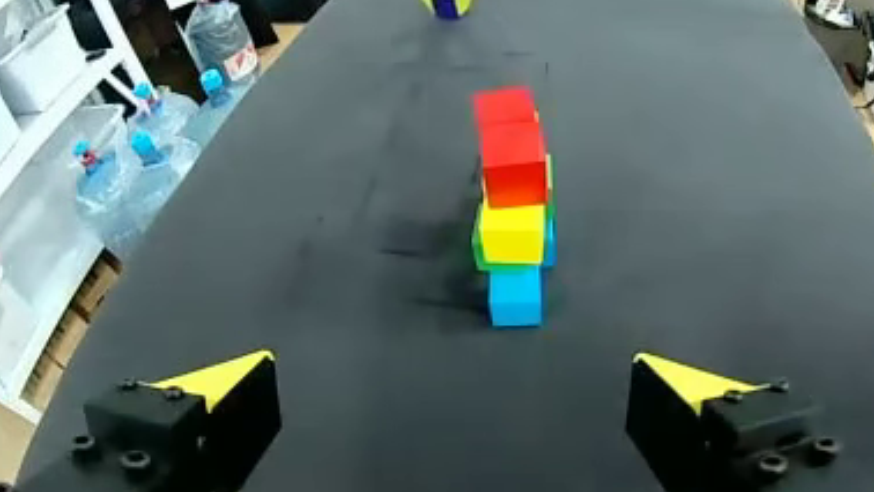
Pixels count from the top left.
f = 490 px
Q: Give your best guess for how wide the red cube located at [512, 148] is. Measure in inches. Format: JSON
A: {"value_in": 1.1}
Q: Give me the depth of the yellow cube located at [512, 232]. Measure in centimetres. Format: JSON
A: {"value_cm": 24.0}
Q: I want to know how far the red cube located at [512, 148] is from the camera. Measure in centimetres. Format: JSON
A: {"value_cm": 23.2}
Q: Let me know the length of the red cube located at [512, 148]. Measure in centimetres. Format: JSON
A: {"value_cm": 4.3}
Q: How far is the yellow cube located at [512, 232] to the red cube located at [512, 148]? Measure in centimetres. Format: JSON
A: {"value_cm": 4.2}
